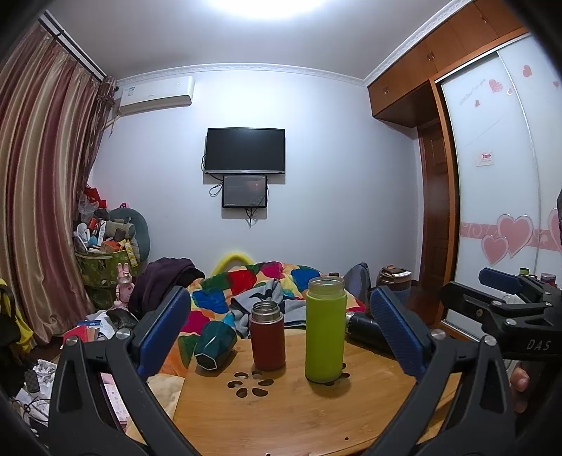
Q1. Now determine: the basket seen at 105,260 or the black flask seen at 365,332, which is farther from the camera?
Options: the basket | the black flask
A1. the basket

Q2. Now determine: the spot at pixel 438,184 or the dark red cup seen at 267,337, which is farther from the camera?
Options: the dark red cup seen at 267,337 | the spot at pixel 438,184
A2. the spot at pixel 438,184

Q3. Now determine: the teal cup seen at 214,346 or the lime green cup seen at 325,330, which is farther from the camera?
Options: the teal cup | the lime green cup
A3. the teal cup

